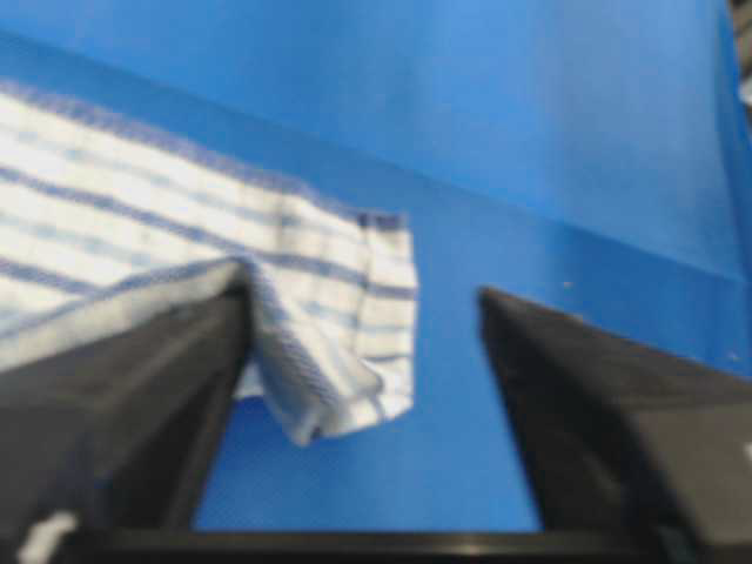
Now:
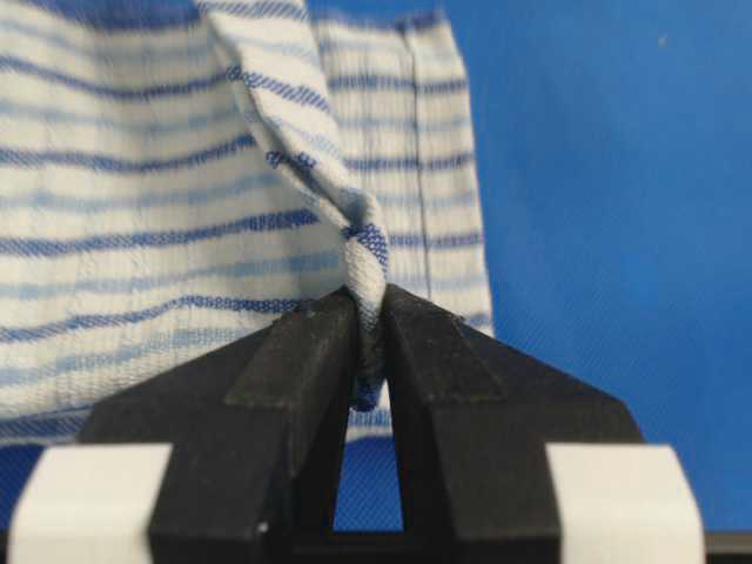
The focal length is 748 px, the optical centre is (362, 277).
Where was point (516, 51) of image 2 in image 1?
[454, 264]
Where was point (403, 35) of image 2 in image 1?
[364, 226]
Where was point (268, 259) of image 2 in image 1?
hidden
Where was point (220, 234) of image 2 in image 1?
hidden
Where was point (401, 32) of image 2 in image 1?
[362, 224]
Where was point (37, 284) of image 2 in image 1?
out of view
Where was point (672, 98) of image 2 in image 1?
hidden
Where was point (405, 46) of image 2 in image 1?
[362, 242]
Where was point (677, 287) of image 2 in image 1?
hidden
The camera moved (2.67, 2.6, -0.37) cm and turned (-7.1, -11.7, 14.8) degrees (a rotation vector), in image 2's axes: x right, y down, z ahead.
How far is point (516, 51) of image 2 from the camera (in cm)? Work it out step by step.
Match in image 1: (454, 264)
Lens distortion: small
Without the rotation = (454, 264) rotated by (7.1, 11.7, -14.8) degrees = (597, 123)
Parallax in x = 597 - 516 = 81 px
Pixels from centre = 597 - 362 = 235 px
Depth = (focal length * move right - pixels from centre * move ahead) / parallax = (748 * 2.67 - 235 * (-0.37)) / 81 = (1997.16 - (-86.95)) / 81 = 2084.11 / 81 = 25.7 cm
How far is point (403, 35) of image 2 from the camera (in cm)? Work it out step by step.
Match in image 1: (364, 226)
Lens distortion: small
Without the rotation = (364, 226) rotated by (7.1, 11.7, -14.8) degrees = (493, 111)
Parallax in x = 493 - 403 = 90 px
Pixels from centre = 493 - 362 = 131 px
Depth = (focal length * move right - pixels from centre * move ahead) / parallax = (748 * 2.67 - 131 * (-0.37)) / 90 = (1997.16 - (-48.47)) / 90 = 2045.63 / 90 = 22.7 cm
